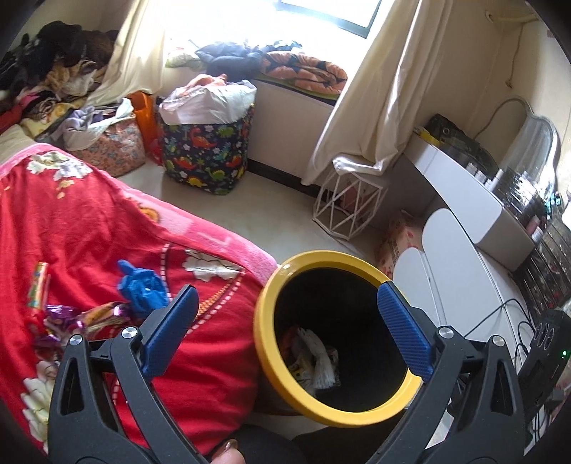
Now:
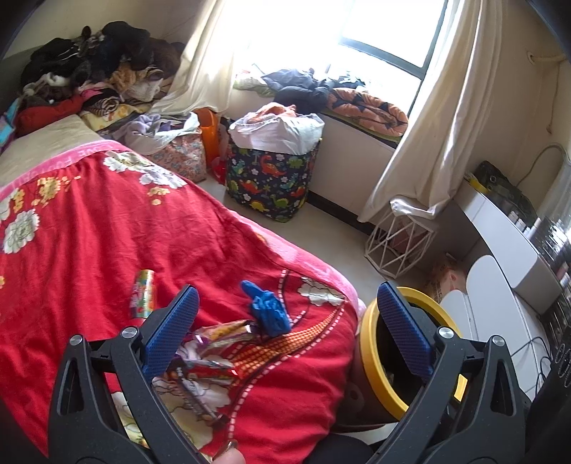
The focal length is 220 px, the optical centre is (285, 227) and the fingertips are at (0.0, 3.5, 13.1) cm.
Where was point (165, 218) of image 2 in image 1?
[64, 209]
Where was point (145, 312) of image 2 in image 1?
[35, 302]
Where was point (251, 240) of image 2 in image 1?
[134, 216]
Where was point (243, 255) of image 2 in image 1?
[126, 234]
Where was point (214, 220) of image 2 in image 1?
[107, 202]
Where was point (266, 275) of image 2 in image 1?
[148, 252]
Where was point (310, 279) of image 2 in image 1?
[195, 251]
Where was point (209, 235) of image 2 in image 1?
[98, 218]
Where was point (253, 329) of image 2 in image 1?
[122, 312]
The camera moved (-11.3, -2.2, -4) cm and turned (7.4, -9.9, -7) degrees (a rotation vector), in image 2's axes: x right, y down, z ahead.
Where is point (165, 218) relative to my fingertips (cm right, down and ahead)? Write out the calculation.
Match in image 1: (64, 209)
Lens distortion: too large to triangulate
Depth: about 31.4 cm
Right of the camera: about -19.2 cm
Down from the camera: about -1.4 cm
Offset = (right, down, depth) - fingertips = (-19.2, -1.4, 31.4) - (0.0, 3.5, 13.1) = (-19.2, -4.9, 18.3) cm
If I closed now, would that point be between the fingertips? no
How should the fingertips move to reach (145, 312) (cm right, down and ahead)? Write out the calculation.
Match in image 1: (35, 302)
Lens distortion: too large to triangulate
Depth: about 17.4 cm
Right of the camera: about -13.9 cm
Down from the camera: about 8.5 cm
Offset = (right, down, depth) - fingertips = (-13.9, 8.5, 17.4) - (0.0, 3.5, 13.1) = (-13.9, 5.0, 4.3) cm
If I closed now, would that point be between the fingertips? no
